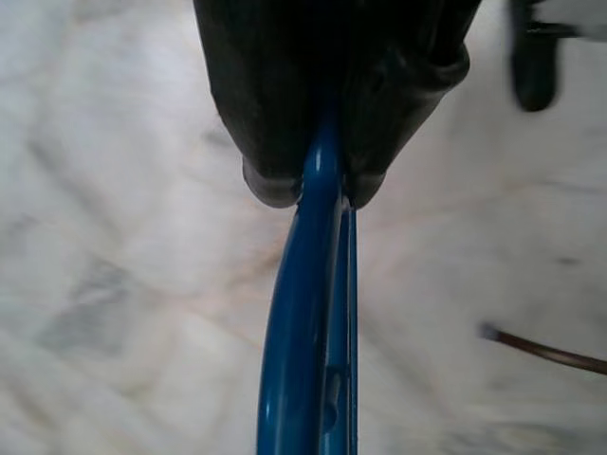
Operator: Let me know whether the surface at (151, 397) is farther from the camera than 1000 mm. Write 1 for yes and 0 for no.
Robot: 0
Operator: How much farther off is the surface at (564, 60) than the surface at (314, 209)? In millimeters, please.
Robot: about 441 mm
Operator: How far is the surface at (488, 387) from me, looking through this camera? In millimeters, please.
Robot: about 685 mm
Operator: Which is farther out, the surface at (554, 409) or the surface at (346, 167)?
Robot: the surface at (554, 409)
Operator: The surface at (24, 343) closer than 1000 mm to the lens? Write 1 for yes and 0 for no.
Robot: 1
